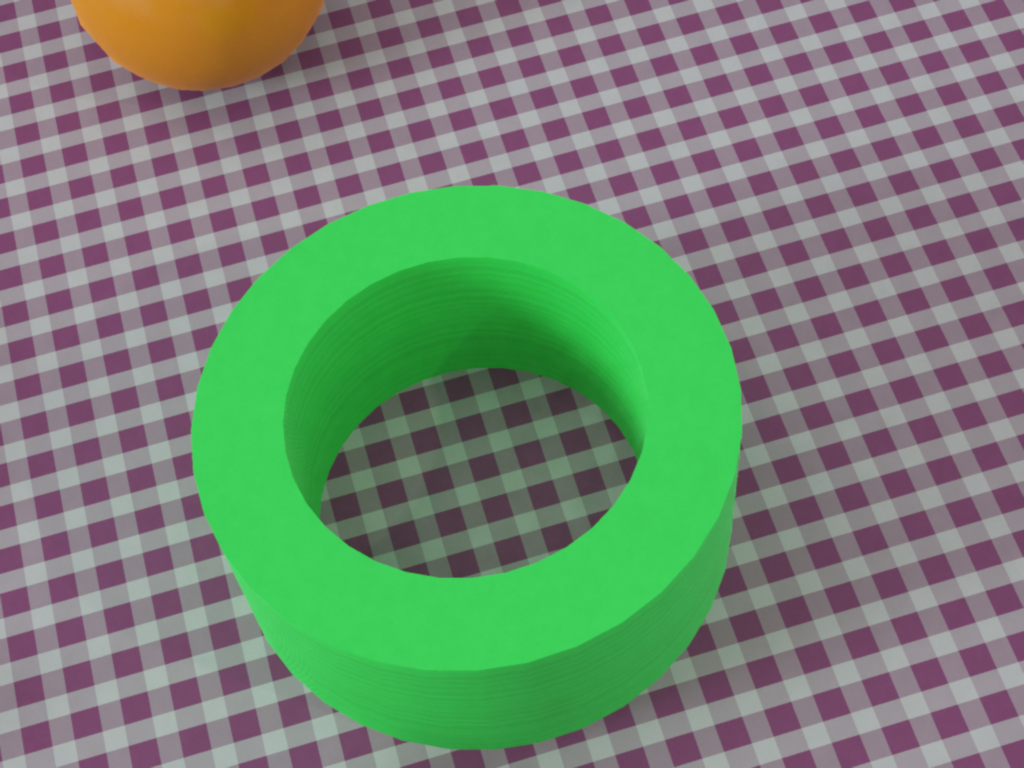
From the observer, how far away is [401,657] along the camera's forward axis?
34.1cm

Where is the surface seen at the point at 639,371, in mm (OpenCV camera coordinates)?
(27, -3, 373)

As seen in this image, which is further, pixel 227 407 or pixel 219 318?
pixel 219 318

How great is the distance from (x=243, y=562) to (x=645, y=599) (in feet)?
0.263

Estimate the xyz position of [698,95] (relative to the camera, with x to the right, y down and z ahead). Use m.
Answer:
(0.049, -0.076, 0.464)

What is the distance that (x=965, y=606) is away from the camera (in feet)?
1.277

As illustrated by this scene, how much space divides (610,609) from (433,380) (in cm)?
10.2

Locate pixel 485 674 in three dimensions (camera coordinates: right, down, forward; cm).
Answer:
(-0.5, 5.6, 34.1)

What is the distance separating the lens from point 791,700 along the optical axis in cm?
38.1

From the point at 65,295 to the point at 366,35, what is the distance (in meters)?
0.109

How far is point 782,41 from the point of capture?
1.547ft

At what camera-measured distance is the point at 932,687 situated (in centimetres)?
38.1

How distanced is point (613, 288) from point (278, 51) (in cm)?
12.6

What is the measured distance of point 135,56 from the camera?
443mm

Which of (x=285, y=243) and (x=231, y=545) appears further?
(x=285, y=243)

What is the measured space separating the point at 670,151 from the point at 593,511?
0.342ft

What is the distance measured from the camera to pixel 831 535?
400mm

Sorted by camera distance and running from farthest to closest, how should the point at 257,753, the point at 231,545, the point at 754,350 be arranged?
the point at 754,350 > the point at 257,753 > the point at 231,545

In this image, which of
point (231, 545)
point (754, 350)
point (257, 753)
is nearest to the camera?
point (231, 545)

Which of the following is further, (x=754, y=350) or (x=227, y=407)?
(x=754, y=350)

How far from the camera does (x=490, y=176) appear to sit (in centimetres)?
45.6

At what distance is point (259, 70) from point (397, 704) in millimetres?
178

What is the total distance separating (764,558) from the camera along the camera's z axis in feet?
1.306
